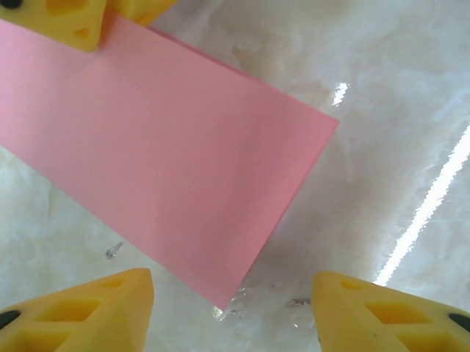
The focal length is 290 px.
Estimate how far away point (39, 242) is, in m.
0.160
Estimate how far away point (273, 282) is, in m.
0.126
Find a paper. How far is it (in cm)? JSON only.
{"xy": [188, 154], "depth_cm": 10.0}
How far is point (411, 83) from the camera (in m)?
0.107
